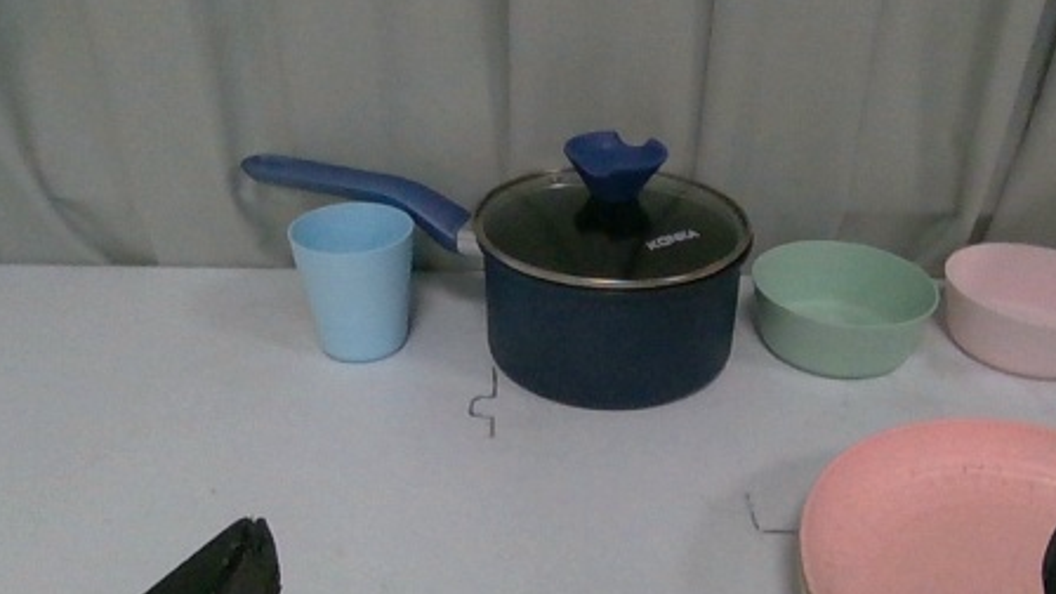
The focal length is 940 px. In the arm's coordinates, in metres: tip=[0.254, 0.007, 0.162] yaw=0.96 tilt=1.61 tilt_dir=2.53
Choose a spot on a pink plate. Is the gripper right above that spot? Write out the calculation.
Pink plate: pixel (929, 522)
Spot straight below the gripper: below the picture
Offset right in the picture ≈ 0.187 m
Offset up in the picture ≈ 0.291 m
Picture right, in the arm's axes = (cos(yaw), sin(yaw)) = (cos(0.96), sin(0.96)) = (0.574, 0.819)
Picture up, in the arm's axes = (-sin(yaw), cos(yaw)) = (-0.819, 0.574)
Move = offset right × picture right + offset up × picture up = 0.187 × (0.574, 0.819) + 0.291 × (-0.819, 0.574) = (-0.131, 0.320) m
Goal = tip + move = (0.254, 0.007) + (-0.131, 0.320) = (0.123, 0.327) m
Distance to move = √((-0.131)² + 0.320²) = 0.346 m
Lined up (within 0.02 m)? 0.346 ≥ 0.02, so no
